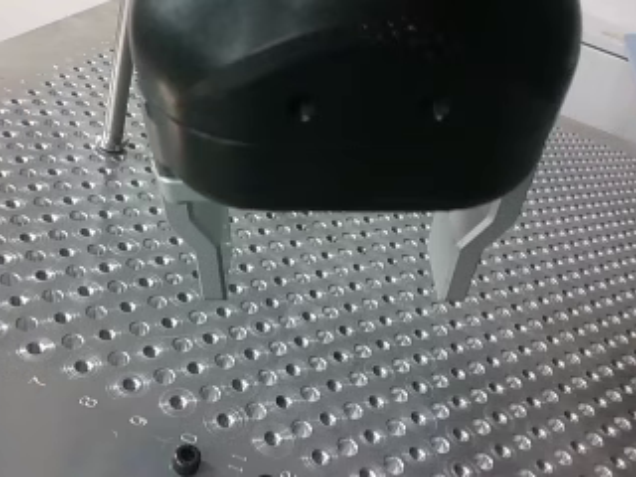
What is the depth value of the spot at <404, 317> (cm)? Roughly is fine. 33 centimeters
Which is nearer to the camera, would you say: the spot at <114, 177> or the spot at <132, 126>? the spot at <114, 177>
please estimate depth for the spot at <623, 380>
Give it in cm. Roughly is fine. 35 centimeters
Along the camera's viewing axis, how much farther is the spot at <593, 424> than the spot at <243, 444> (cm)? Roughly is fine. 8 centimeters
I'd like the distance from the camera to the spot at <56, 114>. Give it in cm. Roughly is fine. 39 centimeters
